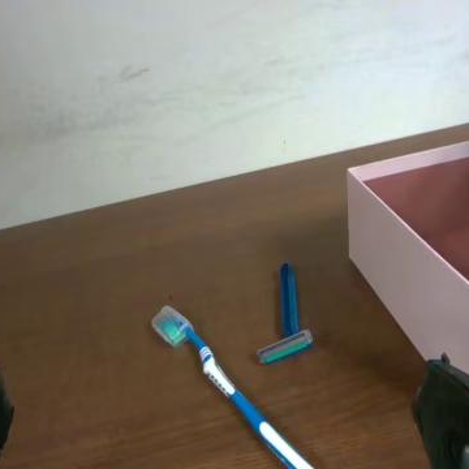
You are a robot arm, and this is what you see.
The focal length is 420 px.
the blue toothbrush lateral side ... Left.
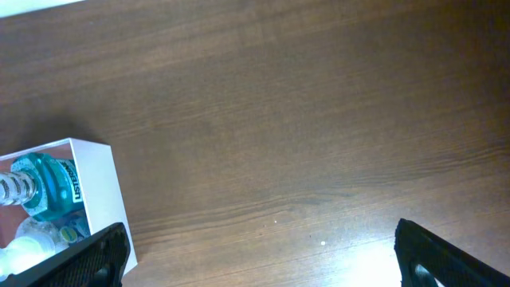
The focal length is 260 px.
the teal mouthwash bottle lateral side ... Left.
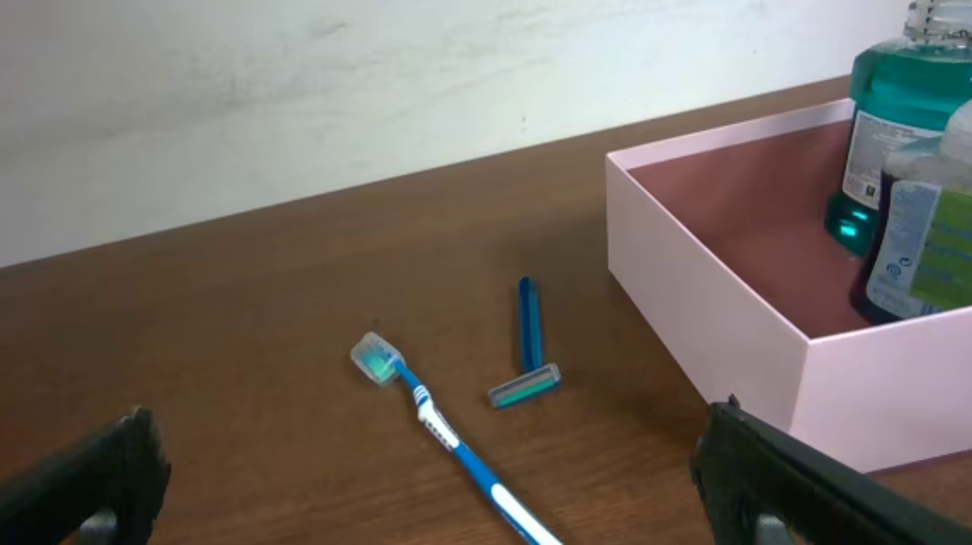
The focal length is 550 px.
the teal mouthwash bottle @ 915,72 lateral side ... Right.
